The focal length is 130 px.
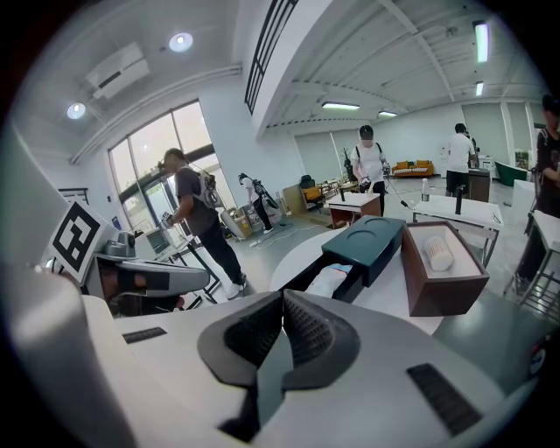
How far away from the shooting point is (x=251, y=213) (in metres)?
3.430

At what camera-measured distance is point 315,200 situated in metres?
4.116

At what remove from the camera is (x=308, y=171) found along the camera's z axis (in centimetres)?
452.0

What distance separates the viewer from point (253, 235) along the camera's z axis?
3214 mm

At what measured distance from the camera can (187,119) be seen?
3010 mm

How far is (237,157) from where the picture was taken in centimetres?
353.8

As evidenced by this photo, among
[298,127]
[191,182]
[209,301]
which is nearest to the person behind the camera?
[191,182]

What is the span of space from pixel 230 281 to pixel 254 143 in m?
3.799

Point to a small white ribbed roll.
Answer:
[437,254]

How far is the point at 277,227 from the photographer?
3.206m

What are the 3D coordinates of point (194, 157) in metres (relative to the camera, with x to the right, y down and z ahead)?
(-2.667, -2.034, 3.349)

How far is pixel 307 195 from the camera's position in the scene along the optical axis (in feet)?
13.529

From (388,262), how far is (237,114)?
4.864m

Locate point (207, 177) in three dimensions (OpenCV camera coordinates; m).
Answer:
(-0.760, -0.485, 1.206)

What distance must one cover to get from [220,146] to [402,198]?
529.9 centimetres

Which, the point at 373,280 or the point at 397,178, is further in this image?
the point at 397,178

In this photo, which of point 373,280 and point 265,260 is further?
point 265,260

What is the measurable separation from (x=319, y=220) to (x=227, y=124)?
3.828 metres
